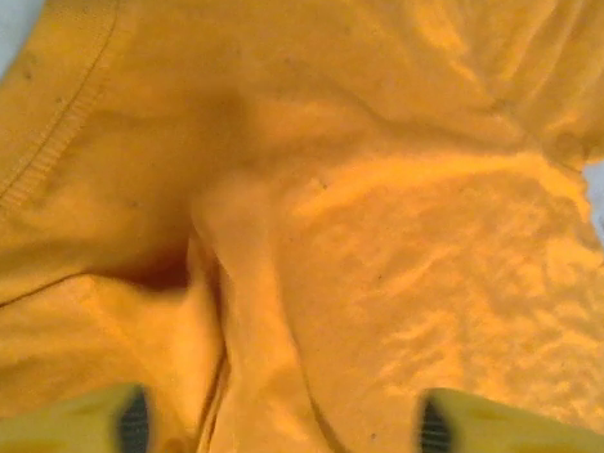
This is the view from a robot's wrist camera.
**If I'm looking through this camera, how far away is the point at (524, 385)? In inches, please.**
12.9 inches

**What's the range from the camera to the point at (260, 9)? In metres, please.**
0.190 metres

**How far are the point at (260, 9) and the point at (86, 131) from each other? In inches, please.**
3.1 inches

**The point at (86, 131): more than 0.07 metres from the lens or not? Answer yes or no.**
yes

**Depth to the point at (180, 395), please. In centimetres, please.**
19.3 centimetres

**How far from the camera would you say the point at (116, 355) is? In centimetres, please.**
17.9 centimetres

